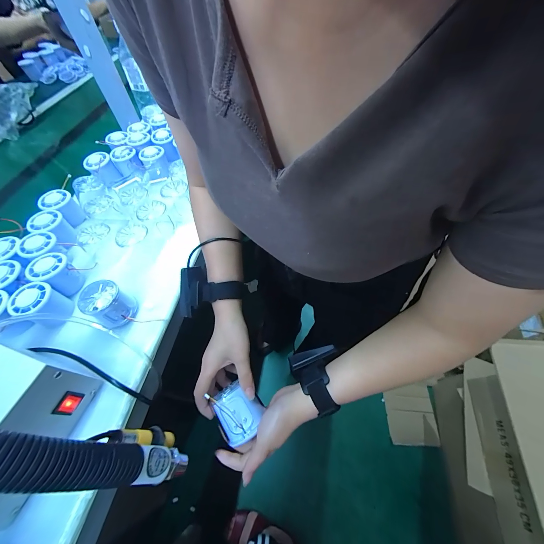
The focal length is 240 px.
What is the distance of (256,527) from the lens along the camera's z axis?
0.77 m

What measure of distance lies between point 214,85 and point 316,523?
1.16m

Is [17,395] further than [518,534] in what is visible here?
No

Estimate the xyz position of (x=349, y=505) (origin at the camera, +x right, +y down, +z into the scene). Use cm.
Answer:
(26.4, 79.3, 82.4)

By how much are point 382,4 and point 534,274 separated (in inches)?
5.82

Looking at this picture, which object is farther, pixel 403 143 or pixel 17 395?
pixel 17 395

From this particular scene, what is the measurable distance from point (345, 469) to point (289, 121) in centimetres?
111.8

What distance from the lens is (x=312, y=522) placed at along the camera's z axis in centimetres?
80.0

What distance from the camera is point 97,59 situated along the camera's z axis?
0.55 m

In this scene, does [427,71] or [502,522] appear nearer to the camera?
[427,71]

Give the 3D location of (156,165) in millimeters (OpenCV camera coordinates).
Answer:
(-256, -237, 539)

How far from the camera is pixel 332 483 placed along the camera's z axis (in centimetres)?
85.9

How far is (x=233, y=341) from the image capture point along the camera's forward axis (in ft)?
0.99

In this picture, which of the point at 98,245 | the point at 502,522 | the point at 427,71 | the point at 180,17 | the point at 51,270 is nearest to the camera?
the point at 427,71

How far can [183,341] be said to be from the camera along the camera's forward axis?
447 millimetres

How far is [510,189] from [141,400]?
440 mm

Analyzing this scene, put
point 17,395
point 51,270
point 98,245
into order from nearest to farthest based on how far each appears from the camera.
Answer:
1. point 17,395
2. point 51,270
3. point 98,245

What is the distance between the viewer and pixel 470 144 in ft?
0.31

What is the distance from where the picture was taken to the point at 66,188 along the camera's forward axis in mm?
508

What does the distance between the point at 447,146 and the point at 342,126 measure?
4.7 centimetres

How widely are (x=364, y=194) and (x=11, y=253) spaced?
1.839 ft

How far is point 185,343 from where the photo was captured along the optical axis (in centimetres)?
44.7

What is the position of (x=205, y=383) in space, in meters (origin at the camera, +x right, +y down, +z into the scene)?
(-0.082, 0.137, 0.299)
